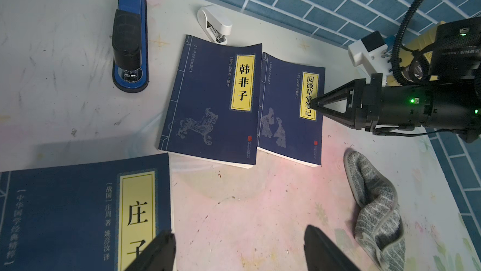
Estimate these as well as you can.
Input: If the book at column 72, row 221 and the yellow title label at column 244, row 67 swapped places, on which side of the book at column 72, row 221 would the yellow title label at column 244, row 67 then be in the image, right or left?
a) right
b) left
Output: b
Input: Which of the book at column 72, row 221 or the yellow title label at column 244, row 67 would a ball rolled straight from the camera at constant speed take longer to hit, if aimed at each in turn?
a) the book
b) the yellow title label
Output: b
Input: After a 180-degree roll of the camera about its lens axis, is the small white stapler at column 215, row 24 pictured to the left or right of the book at column 72, row 221?
a) left
b) right
Output: a
Input: If y counts upward from the bottom of the image, does min(y of the small white stapler at column 215, row 24, y of the book at column 72, row 221) equal the y of the small white stapler at column 215, row 24?
a) yes
b) no
Output: b
Input: To make 'the yellow title label at column 244, row 67 is ___ the camera than the book at column 72, row 221' true, which would you put in the blank, farther from or closer to?
a) farther from
b) closer to
Output: a
